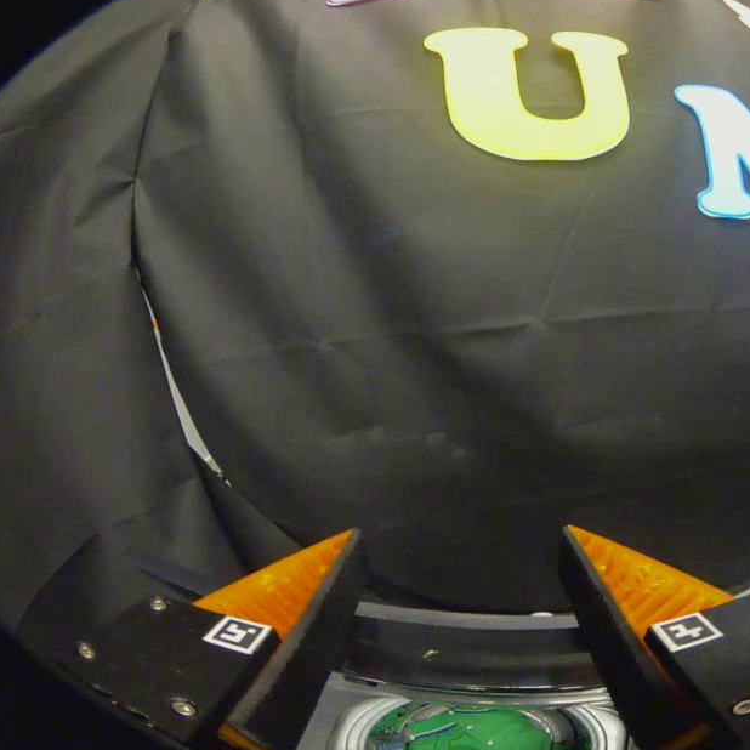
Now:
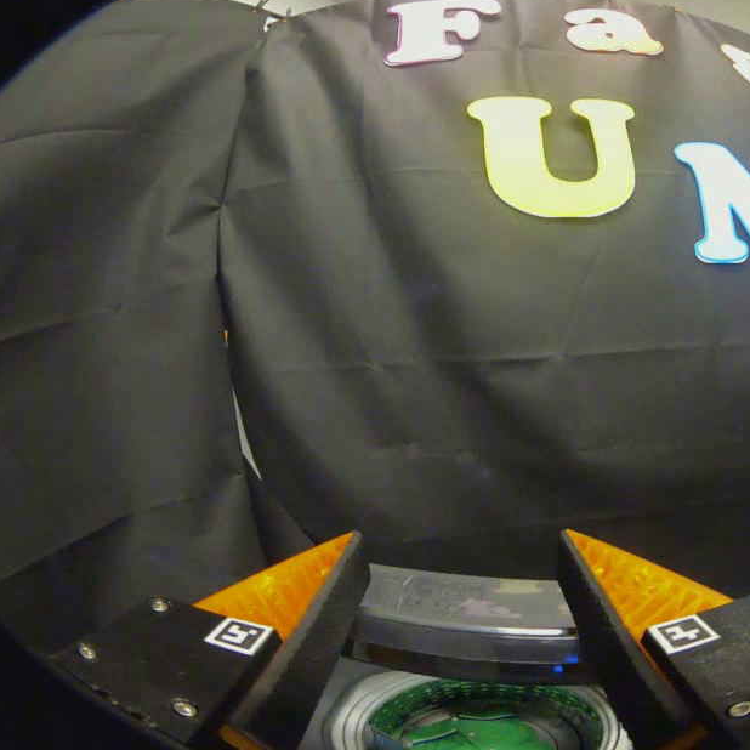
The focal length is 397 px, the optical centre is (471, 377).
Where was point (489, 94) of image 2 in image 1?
[452, 26]
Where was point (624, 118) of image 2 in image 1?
[616, 53]
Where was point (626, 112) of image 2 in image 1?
[618, 47]
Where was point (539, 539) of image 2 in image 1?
[522, 520]
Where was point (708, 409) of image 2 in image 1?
[704, 380]
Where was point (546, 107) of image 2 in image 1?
[521, 39]
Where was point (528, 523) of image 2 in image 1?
[508, 504]
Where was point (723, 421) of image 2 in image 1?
[720, 393]
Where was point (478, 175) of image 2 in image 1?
[437, 113]
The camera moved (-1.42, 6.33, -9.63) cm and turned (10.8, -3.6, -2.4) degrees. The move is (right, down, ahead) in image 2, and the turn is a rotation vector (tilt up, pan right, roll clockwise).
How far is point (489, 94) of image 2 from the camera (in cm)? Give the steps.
Same point in image 1: (452, 26)
Lens distortion: too large to triangulate
Depth by eye ≈ 57.4 cm
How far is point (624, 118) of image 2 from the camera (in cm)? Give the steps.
Same point in image 1: (616, 53)
Lens distortion: too large to triangulate
Depth by eye ≈ 57.2 cm
